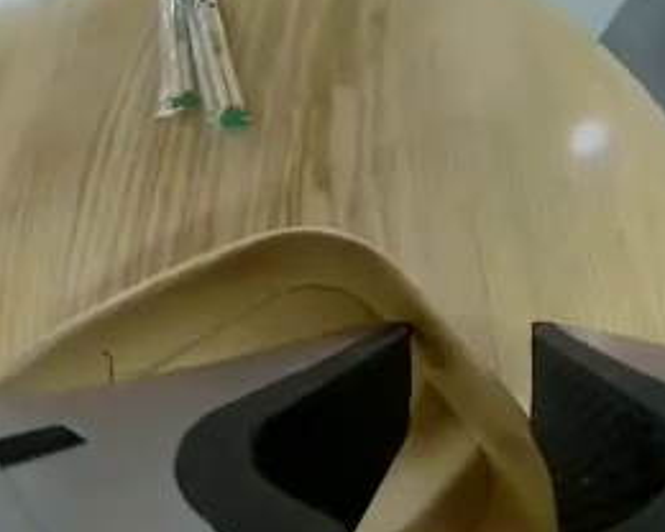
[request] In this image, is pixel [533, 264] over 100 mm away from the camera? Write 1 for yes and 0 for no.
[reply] 1
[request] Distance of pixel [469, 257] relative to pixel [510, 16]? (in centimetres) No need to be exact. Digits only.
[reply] 18
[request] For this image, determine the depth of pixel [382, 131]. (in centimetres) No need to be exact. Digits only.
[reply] 19
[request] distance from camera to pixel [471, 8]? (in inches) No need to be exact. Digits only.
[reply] 8
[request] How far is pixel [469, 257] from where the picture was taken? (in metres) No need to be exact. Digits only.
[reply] 0.17
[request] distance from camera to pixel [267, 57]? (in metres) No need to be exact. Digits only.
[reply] 0.20
